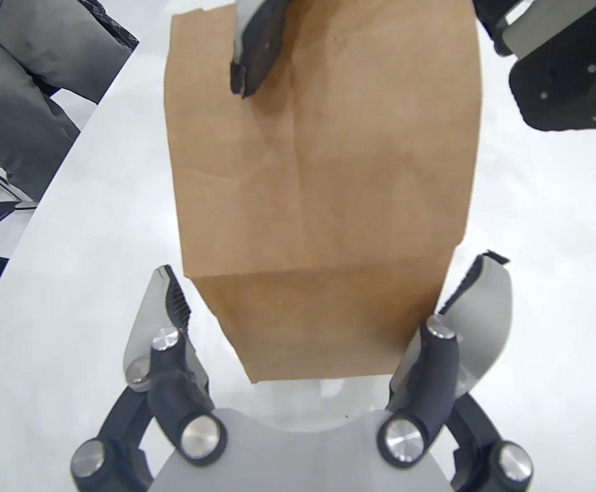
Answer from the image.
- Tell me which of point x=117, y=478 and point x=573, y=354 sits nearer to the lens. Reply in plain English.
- Comparing how far point x=117, y=478 and point x=573, y=354 are from the camera, the nearer is point x=117, y=478.
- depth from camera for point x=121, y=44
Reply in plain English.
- Measured from the camera, point x=121, y=44 is 0.544 m away.
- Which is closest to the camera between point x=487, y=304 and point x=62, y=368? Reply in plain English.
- Of point x=487, y=304 and point x=62, y=368, the shallower in depth is point x=487, y=304.
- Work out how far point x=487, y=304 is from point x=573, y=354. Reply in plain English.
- Measured in 3D, the distance from point x=487, y=304 to point x=573, y=354 is 0.152 m.
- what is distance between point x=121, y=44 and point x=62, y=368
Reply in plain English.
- Going straight from point x=121, y=44 to point x=62, y=368 covers 0.643 m.
